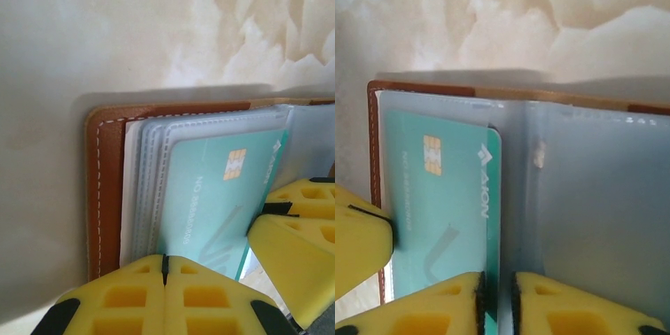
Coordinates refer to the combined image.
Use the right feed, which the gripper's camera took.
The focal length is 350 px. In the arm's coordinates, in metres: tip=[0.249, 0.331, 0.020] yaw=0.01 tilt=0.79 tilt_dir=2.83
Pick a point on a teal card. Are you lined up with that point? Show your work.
Teal card: pixel (446, 207)
Going straight down, the gripper lands at: (499, 288)
Offset right in the picture ~ -0.019 m
Offset up in the picture ~ 0.018 m
Picture right, in the arm's axes = (cos(yaw), sin(yaw)) = (cos(0.01), sin(0.01)) = (1.000, 0.010)
Picture up, in the arm's axes = (-sin(yaw), cos(yaw)) = (-0.010, 1.000)
Move = offset right * picture right + offset up * picture up = -0.019 * (1.000, 0.010) + 0.018 * (-0.010, 1.000) = (-0.019, 0.018) m
New position = tip + move = (0.249, 0.331) + (-0.019, 0.018) = (0.230, 0.349) m
Length of the move = sqrt((-0.019)**2 + 0.018**2) = 0.026 m
Lined up (within 0.02 m)? 0.026 >= 0.02, so no
